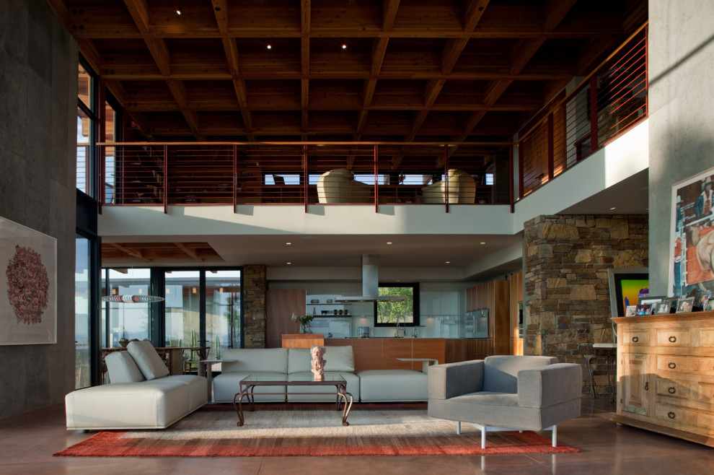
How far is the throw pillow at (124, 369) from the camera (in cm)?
613.3
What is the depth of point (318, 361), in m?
6.523
